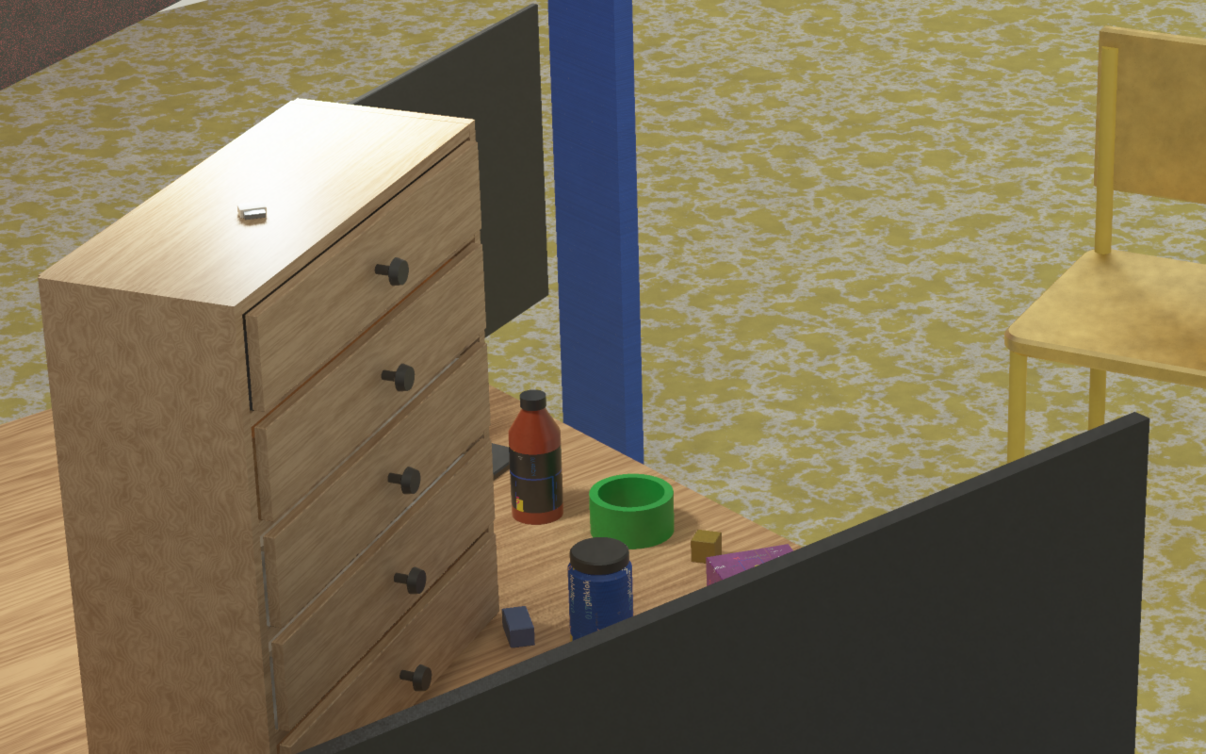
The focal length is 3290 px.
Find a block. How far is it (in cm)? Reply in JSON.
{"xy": [705, 546], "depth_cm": 365.8}
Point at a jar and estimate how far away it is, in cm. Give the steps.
Position in the image: (598, 585)
Edge pixels: (568, 590), (632, 587)
Apparent size = sqrt((632 - 568)**2 + (590 - 587)**2) = 64 px
Actual size ~ 6.7 cm
Distance = focal length * actual size / apparent size = 3290 * 6.7 / 64 = 344.4 cm
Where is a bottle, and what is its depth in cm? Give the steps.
Position in the image: (535, 463)
Edge pixels: (532, 389), (538, 524)
Apparent size = sqrt((538 - 532)**2 + (524 - 389)**2) = 135 px
Actual size ~ 15.8 cm
Distance = focal length * actual size / apparent size = 3290 * 15.8 / 135 = 385.1 cm
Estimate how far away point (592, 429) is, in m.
5.432
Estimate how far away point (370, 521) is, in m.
3.216
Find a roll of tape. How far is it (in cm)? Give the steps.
Position in the image: (632, 510)
Edge pixels: (590, 512), (673, 510)
Apparent size = sqrt((673 - 590)**2 + (512 - 510)**2) = 83 px
Actual size ~ 9.3 cm
Distance = focal length * actual size / apparent size = 3290 * 9.3 / 83 = 368.6 cm
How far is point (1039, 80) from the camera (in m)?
7.691
